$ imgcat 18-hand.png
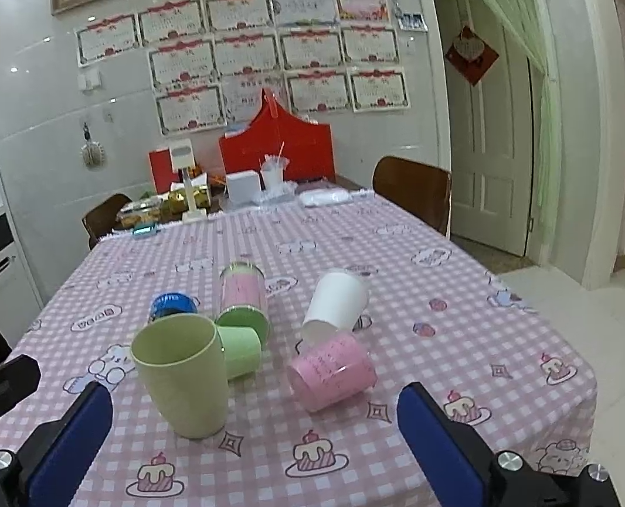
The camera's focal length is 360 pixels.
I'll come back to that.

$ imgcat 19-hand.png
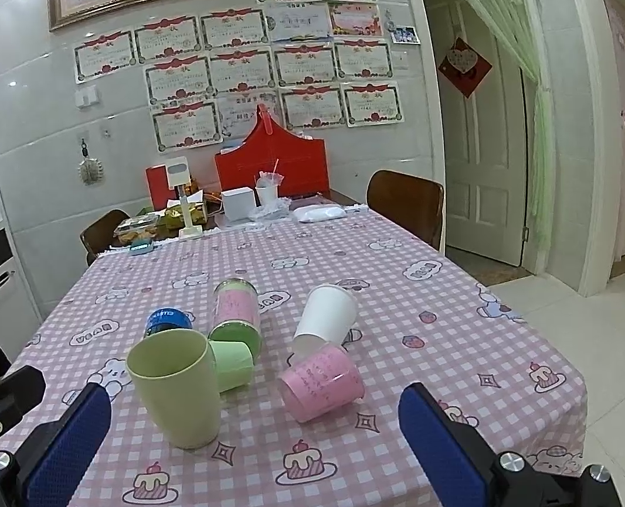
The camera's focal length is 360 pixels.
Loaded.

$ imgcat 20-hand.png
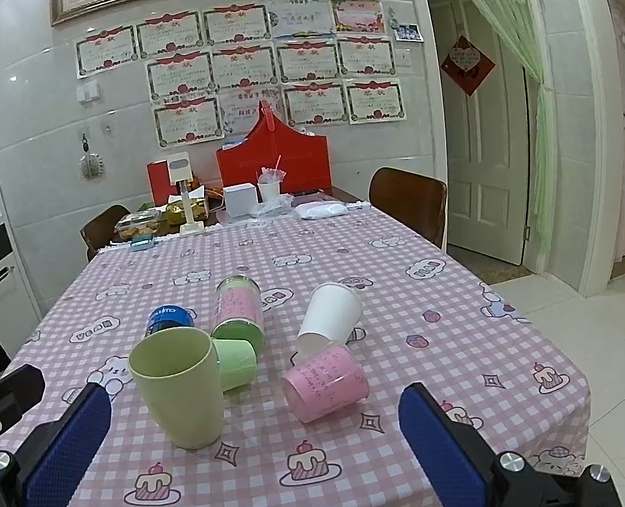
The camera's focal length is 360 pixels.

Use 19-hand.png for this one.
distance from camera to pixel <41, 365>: 434 millimeters
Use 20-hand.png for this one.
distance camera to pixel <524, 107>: 1893 millimeters
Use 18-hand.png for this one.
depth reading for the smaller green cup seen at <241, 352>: 363 millimeters
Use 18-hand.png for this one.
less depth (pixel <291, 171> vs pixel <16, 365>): Pixel <16, 365>
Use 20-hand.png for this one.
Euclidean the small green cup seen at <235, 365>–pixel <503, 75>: 2431 millimeters
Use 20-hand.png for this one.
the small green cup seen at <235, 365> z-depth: 365 millimeters
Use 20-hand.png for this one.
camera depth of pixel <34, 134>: 1185 millimeters
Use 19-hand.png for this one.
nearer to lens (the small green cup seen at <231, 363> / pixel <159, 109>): The small green cup seen at <231, 363>
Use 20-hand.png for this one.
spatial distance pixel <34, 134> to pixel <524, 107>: 2691 millimeters
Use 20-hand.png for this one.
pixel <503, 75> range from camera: 1913 millimeters
